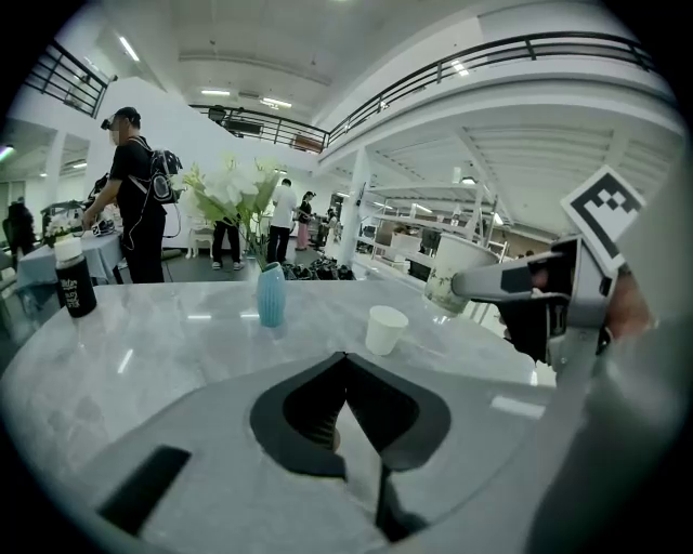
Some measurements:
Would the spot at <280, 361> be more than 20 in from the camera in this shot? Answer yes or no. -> no
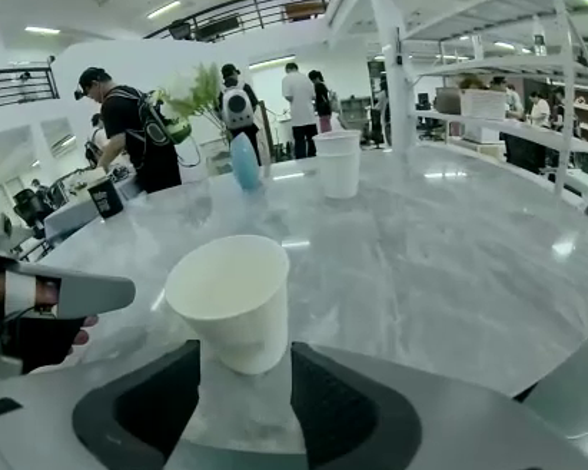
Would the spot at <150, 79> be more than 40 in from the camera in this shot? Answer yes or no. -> yes
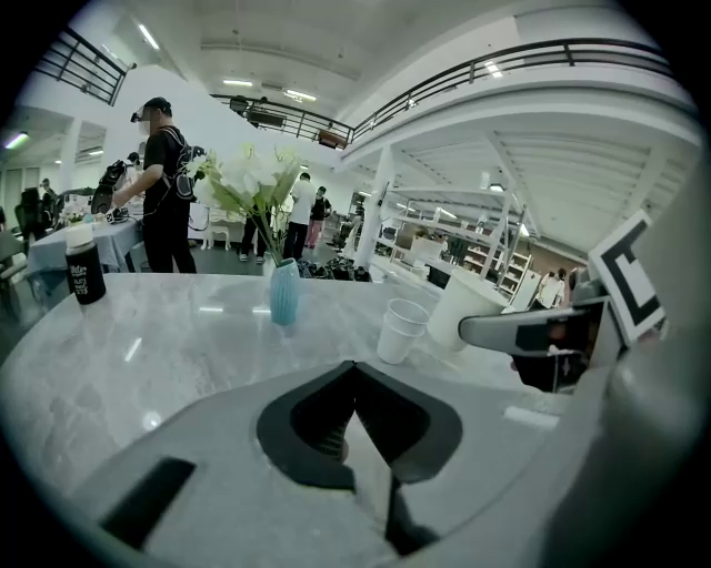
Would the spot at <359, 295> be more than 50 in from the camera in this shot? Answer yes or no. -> no
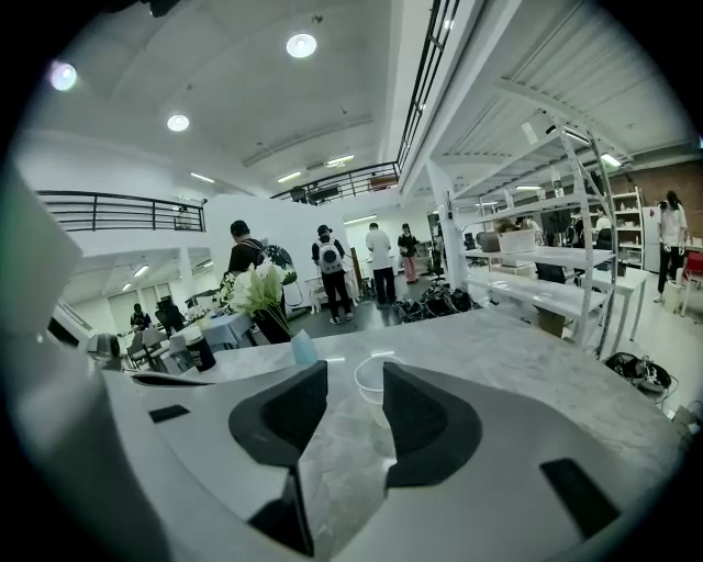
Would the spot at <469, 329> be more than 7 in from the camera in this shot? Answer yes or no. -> yes
